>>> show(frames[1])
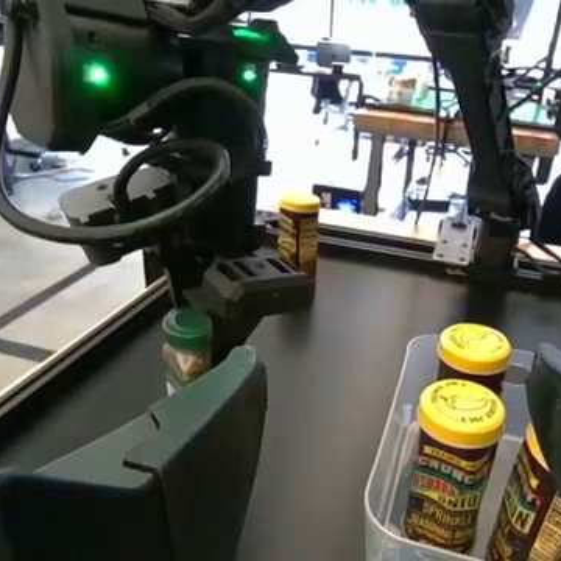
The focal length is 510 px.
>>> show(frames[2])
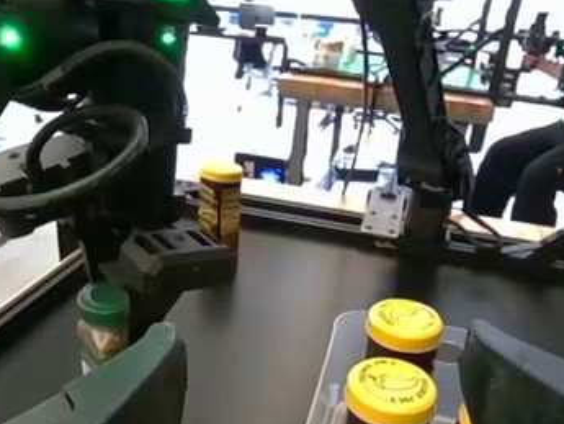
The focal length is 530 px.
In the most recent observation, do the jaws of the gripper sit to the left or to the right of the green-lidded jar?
right
